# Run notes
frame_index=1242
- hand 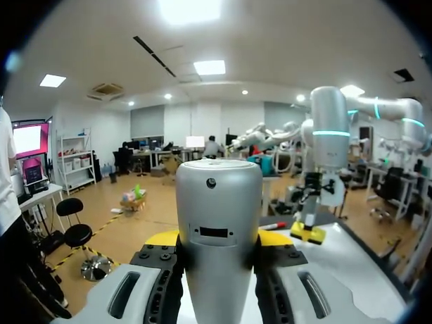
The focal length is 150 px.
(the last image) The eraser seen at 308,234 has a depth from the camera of 0.306 metres.
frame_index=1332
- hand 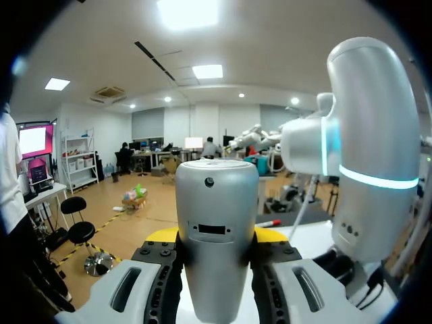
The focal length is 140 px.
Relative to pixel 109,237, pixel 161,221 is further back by 0.583 metres.
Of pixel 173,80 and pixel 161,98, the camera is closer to pixel 173,80.
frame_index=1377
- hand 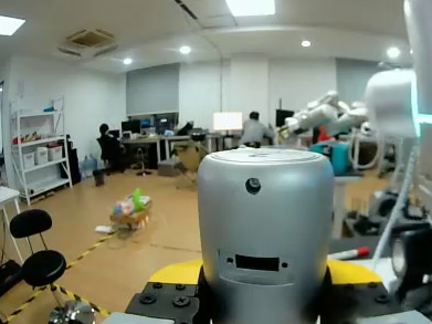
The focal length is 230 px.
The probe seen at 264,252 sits 0.067 metres from the camera.
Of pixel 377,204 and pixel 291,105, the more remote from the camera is pixel 291,105.
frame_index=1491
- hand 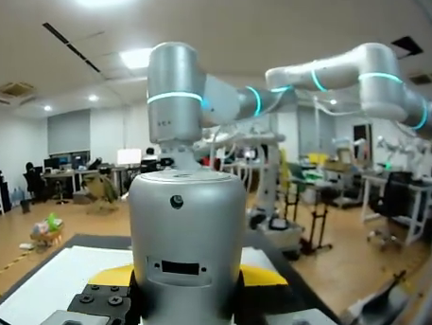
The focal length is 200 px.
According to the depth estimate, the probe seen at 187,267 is 0.066 metres from the camera.
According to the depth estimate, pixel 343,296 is 1.044 metres from the camera.
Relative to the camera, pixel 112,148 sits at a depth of 4.603 metres.
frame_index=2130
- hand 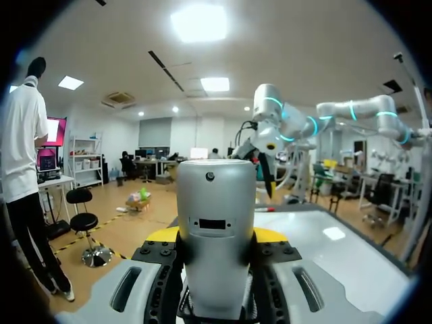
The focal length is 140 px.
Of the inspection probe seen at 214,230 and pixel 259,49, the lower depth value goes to the inspection probe seen at 214,230.
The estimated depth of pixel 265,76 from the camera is 2.374 metres.
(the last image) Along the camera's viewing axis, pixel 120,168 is 4.538 metres out.
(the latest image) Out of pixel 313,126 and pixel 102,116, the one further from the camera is pixel 102,116.
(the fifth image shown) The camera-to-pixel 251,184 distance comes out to 0.079 metres.
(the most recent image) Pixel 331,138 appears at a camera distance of 3.625 metres.
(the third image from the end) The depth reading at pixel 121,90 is 5.492 metres.
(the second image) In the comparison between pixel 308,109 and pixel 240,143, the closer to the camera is pixel 240,143.
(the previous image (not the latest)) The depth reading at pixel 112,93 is 3.929 metres.
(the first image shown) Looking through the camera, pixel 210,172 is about 0.067 metres away.
